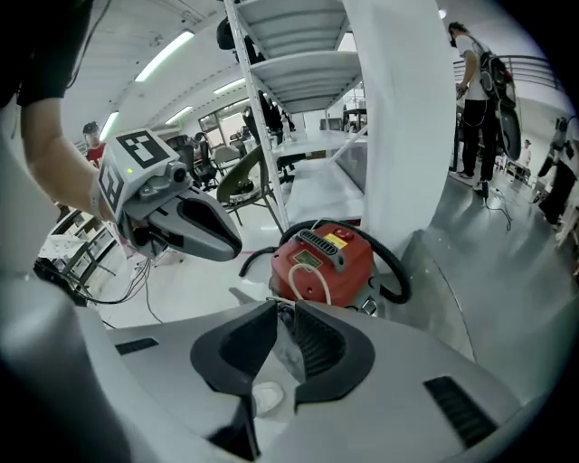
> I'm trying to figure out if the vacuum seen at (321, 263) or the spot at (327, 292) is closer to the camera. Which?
The spot at (327, 292).
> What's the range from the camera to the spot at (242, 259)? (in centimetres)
96.5 centimetres.
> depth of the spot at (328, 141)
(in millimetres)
659 millimetres.
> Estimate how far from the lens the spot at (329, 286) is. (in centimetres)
26.9 centimetres.
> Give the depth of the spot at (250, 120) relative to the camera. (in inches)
47.2 inches.
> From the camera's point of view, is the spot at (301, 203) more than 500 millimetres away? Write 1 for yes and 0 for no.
1
